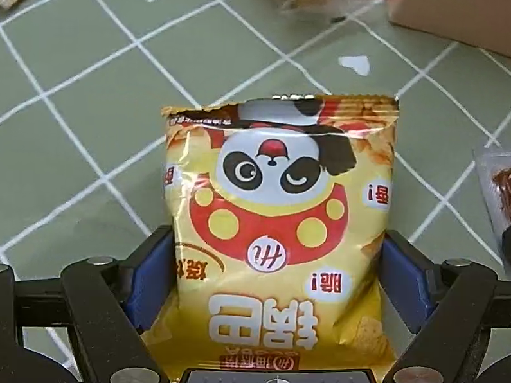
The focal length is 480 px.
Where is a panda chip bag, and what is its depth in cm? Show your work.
Position in the image: (278, 214)
Endpoints: (172, 235), (384, 239)
Span in pixels = sqrt((384 - 172)^2 + (239 - 235)^2) = 212 px
Physical span ≈ 6.2 cm
Distance = focal length * physical span / span in pixels = 480 * 6.2 / 212 = 14.0 cm
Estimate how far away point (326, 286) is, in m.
0.131
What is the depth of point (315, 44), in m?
0.234
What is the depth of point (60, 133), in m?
0.181
